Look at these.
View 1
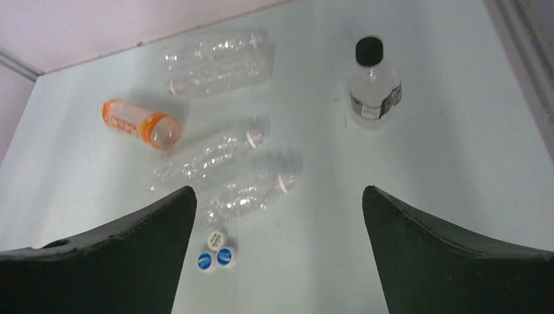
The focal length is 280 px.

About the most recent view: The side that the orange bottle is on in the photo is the left.
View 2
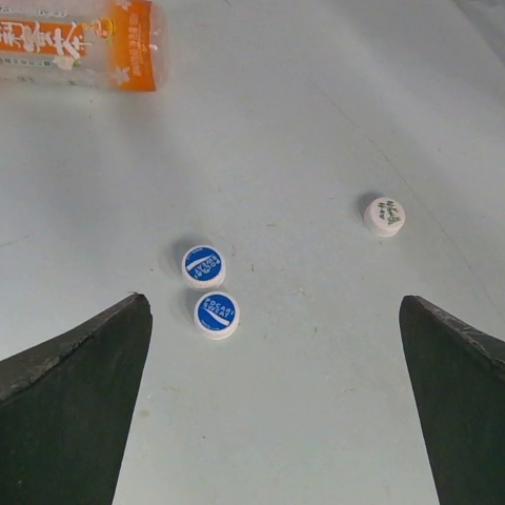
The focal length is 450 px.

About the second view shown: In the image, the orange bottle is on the left.
